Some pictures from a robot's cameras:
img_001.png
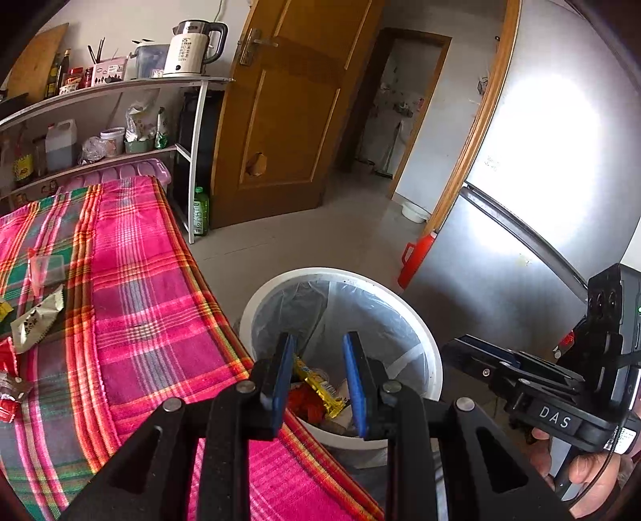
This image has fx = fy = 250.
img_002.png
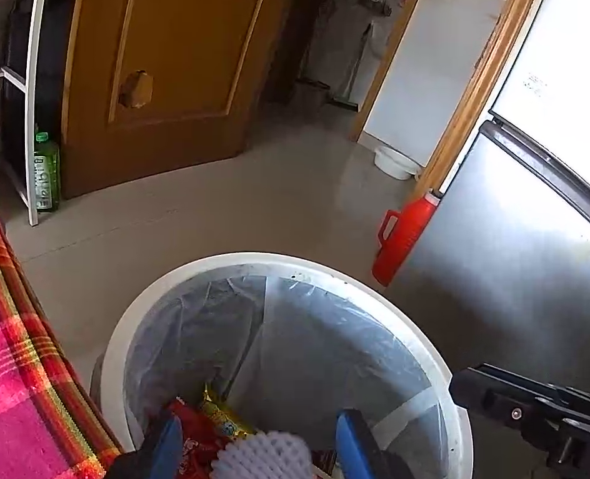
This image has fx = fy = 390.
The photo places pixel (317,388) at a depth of thirteen inches.
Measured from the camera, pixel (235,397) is thirteen inches away.
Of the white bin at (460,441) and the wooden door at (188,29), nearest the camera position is the white bin.
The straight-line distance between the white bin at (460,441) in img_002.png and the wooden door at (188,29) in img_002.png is forty-seven inches.
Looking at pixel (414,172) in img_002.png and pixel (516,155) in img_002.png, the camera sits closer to pixel (516,155) in img_002.png.
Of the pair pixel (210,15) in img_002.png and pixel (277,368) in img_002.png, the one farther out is pixel (210,15) in img_002.png.
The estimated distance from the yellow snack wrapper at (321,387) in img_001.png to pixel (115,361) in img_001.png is nine inches.
